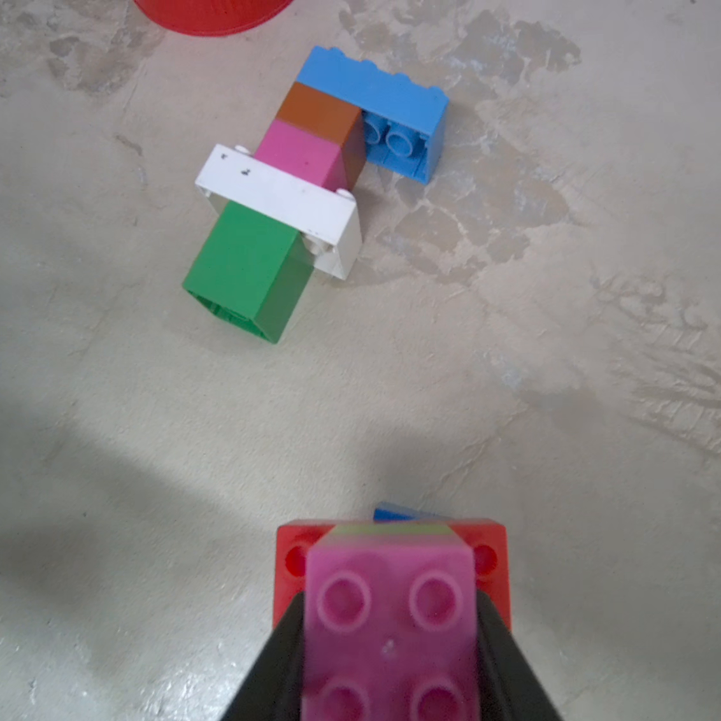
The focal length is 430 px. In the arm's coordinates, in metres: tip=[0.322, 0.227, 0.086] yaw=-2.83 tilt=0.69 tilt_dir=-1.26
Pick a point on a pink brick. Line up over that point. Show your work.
Pink brick: at (390, 667)
Going straight down, the gripper lands at: (394, 623)
Gap right in the picture ≈ -0.001 m
Gap up in the picture ≈ -0.001 m
Picture right, in the arm's axes = (cos(yaw), sin(yaw)) = (cos(-2.83), sin(-2.83)) = (-0.952, -0.307)
Picture up, in the arm's axes = (-sin(yaw), cos(yaw)) = (0.307, -0.952)
Move = gap right × picture right + gap up × picture up = -0.001 × (-0.952, -0.307) + (-0.001) × (0.307, -0.952) = (0.001, 0.001) m
New position = tip + move = (0.322, 0.227) + (0.001, 0.001) = (0.323, 0.228) m
Distance to move = √(0.001² + 0.001²) = 0.001 m
Already lined up (within 0.02 m)? 0.001 < 0.02, so yes
